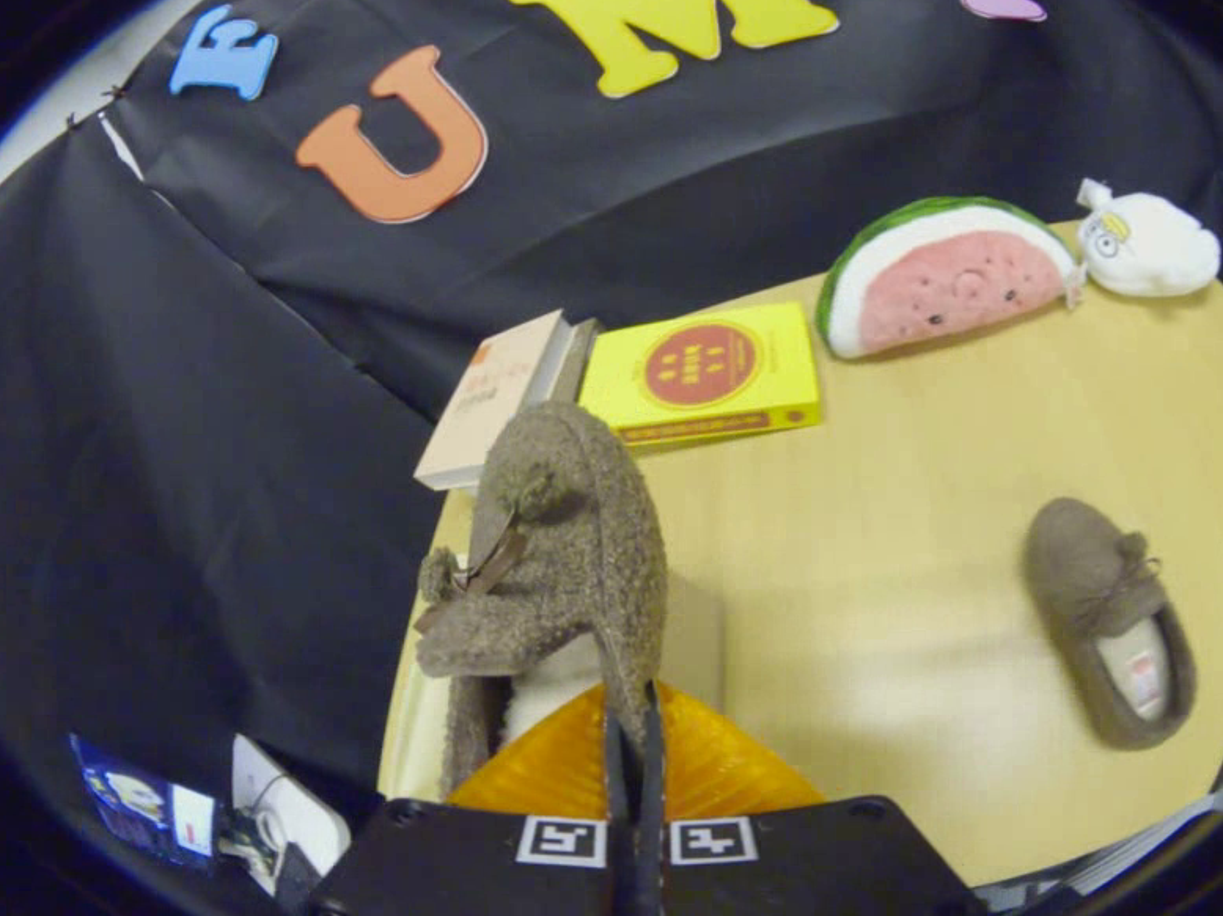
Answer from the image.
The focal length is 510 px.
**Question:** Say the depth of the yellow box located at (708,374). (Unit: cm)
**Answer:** 52.9 centimetres

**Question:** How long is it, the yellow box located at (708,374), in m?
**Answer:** 0.262 metres

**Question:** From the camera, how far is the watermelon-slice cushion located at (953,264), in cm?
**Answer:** 39.2 centimetres

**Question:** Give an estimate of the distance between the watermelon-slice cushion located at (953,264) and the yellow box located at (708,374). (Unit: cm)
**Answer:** 29.4 centimetres

